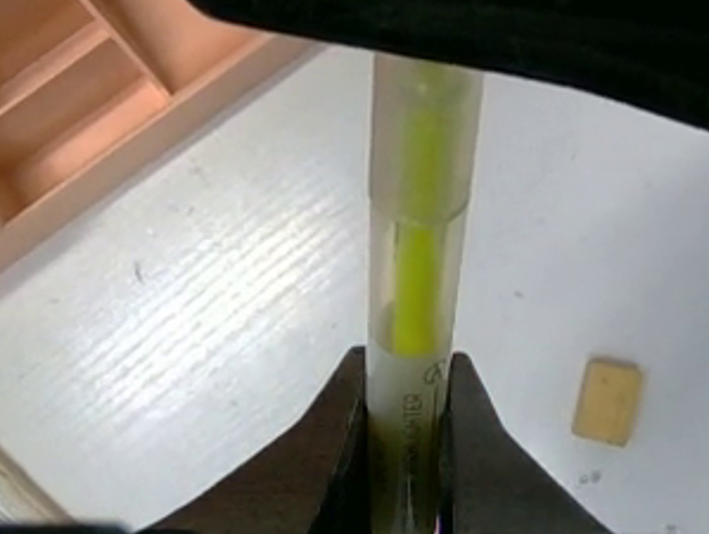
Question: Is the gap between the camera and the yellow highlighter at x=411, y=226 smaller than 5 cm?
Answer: No.

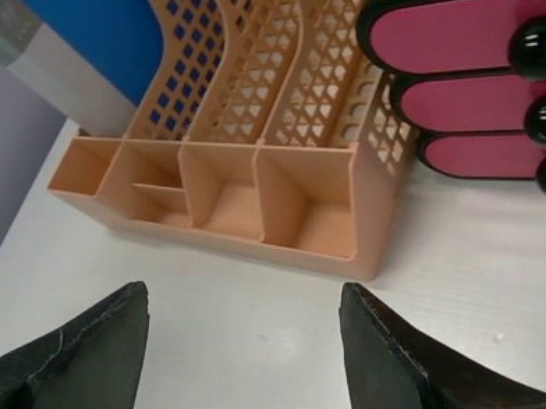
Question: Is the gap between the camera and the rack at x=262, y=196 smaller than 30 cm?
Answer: No.

